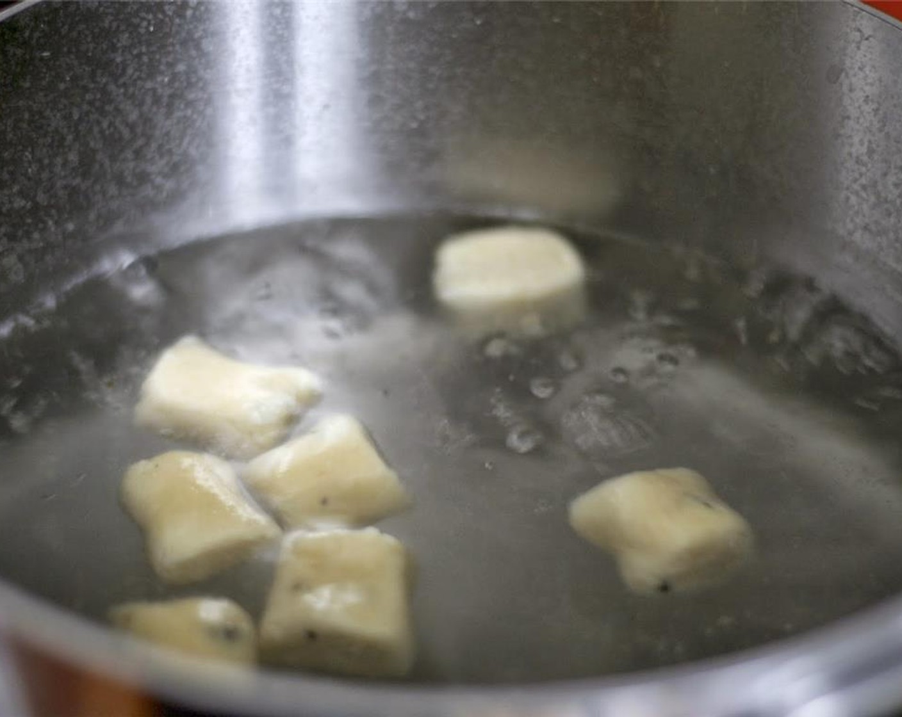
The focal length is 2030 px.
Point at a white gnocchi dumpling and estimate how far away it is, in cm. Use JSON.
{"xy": [223, 399], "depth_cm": 30.9}
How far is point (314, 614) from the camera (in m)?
0.268
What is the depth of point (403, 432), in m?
0.313
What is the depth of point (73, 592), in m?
0.285
